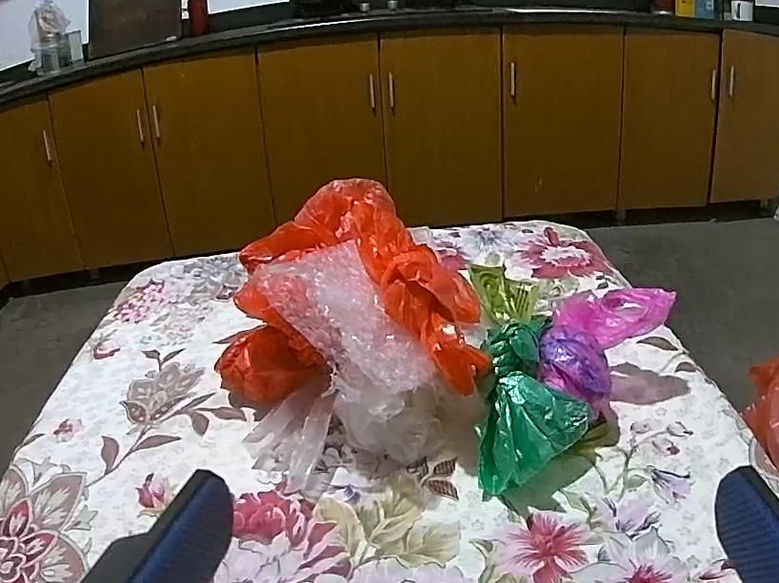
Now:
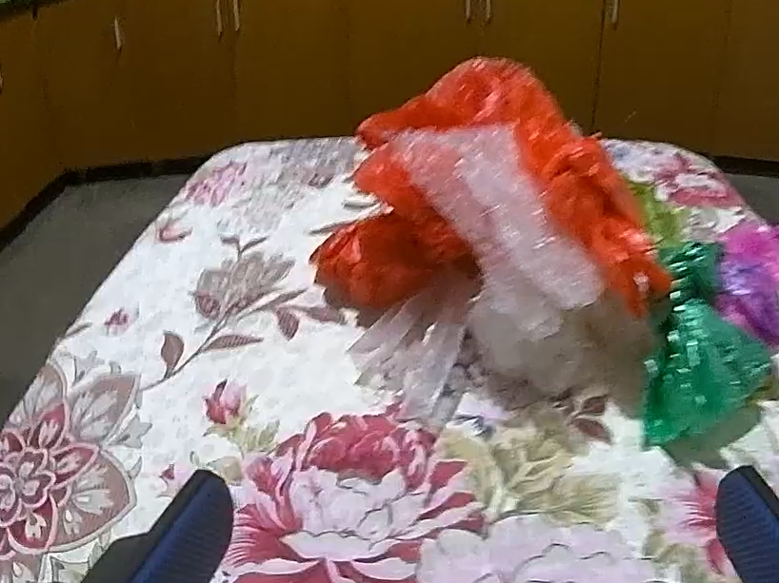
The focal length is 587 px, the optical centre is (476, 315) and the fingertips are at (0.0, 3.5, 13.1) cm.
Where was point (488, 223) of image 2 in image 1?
[333, 332]
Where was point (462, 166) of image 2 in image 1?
[308, 288]
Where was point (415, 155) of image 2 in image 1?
[273, 283]
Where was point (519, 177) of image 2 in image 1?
[361, 288]
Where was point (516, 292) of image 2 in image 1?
[360, 385]
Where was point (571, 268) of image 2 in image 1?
[401, 361]
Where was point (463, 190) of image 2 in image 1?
[311, 307]
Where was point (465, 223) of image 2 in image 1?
[315, 334]
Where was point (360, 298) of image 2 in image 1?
[254, 398]
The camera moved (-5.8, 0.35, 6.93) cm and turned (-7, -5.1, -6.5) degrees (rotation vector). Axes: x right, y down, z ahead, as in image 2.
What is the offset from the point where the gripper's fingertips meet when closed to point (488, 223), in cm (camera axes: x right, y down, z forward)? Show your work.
Match in image 1: (333, 332)
Lens distortion: small
With the camera's turn undone = (333, 332) rotated by (7, 5.1, 6.5) degrees = (390, 247)
Shift in x = 390 − 488 = -98 px
Pixels from centre = 390 − 476 = -86 px
Depth = (focal length × move right − pixels from centre × move ahead) / shift = (587 × (-5.8) − (-86) × 6.93) / (-98) = (-3404.6 − (-595.98)) / (-98) = -2808.62 / (-98) = 28.7 cm
Right of the camera = (x − centre x) × depth / focal length = (488 − 476) × 28.7 / 587 = 0.6 cm
Down from the camera = (y − centre y) × depth / focal length = (223 − 315) × 28.7 / 587 = -4.5 cm
From the fingertips = (right, down, depth) − fingertips = (0.6, -4.5, 28.7) − (0.0, 3.5, 13.1) = (0.6, -8.0, 15.6) cm
Is that point where the fingertips would close? no
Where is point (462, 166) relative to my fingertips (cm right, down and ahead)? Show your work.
Match in image 1: (308, 288)
Lens distortion: small
With the camera's turn undone = (308, 288) rotated by (7, 5.1, 6.5) degrees = (369, 201)
Shift in x = 369 − 462 = -93 px
Pixels from centre = 369 − 476 = -107 px
Depth = (focal length × move right − pixels from centre × move ahead) / shift = (587 × (-5.8) − (-107) × 6.93) / (-93) = (-3404.6 − (-741.51)) / (-93) = -2663.09 / (-93) = 28.6 cm
Right of the camera = (x − centre x) × depth / focal length = (462 − 476) × 28.6 / 587 = -0.7 cm
Down from the camera = (y − centre y) × depth / focal length = (166 − 315) × 28.6 / 587 = -7.3 cm
From the fingertips = (right, down, depth) − fingertips = (-0.7, -7.3, 28.6) − (0.0, 3.5, 13.1) = (-0.7, -10.8, 15.5) cm
Is that point where the fingertips would close? no
